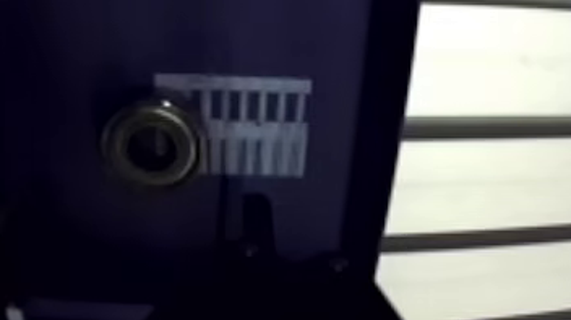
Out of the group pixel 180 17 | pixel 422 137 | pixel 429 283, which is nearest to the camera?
pixel 180 17

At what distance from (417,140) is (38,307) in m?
0.15

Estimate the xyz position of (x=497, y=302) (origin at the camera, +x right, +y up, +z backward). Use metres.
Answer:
(0.094, -0.063, -0.260)

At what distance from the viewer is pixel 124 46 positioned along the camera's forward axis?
189 mm

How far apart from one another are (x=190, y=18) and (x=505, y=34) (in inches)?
4.15

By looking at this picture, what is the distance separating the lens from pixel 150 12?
0.18 m

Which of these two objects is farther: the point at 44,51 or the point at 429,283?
the point at 429,283

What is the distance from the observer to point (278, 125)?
20.5 centimetres

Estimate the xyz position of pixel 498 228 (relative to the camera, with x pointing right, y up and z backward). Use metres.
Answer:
(0.086, -0.028, -0.239)

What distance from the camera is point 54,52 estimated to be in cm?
18.8

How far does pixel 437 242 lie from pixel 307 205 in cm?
6.1

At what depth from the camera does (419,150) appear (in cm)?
22.0

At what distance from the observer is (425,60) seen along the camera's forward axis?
0.20m

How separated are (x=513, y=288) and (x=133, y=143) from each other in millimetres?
172

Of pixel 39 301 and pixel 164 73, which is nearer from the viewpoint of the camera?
pixel 164 73

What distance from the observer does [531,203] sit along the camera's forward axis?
0.23 m

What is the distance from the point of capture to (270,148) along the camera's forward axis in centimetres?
20.9

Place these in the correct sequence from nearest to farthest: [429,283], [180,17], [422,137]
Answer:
1. [180,17]
2. [422,137]
3. [429,283]

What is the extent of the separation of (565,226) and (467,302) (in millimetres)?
54

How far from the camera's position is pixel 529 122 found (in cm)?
22.1

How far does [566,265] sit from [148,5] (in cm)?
20.4

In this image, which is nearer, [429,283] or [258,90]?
[258,90]

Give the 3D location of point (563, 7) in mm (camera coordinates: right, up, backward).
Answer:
(99, 53, -200)
